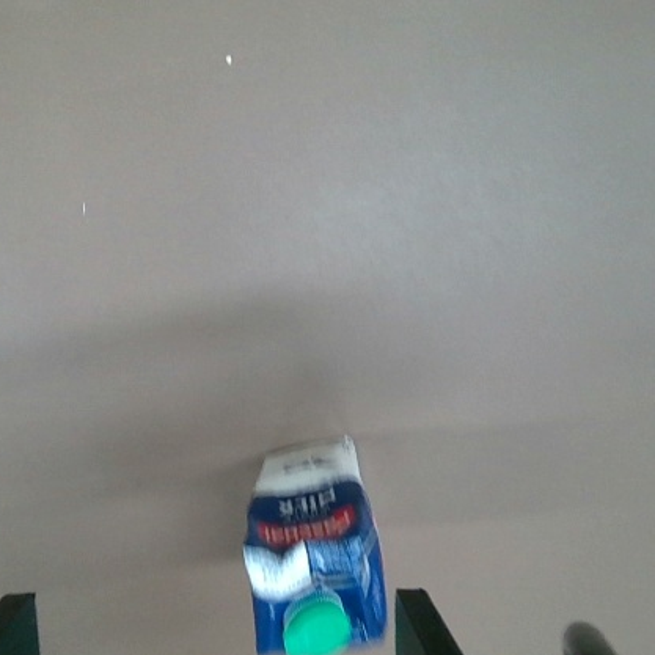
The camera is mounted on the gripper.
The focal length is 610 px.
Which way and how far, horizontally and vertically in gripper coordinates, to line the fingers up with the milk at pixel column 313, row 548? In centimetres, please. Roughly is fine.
4 cm to the right; 5 cm down
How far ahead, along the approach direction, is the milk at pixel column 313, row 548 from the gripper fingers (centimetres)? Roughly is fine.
about 15 cm
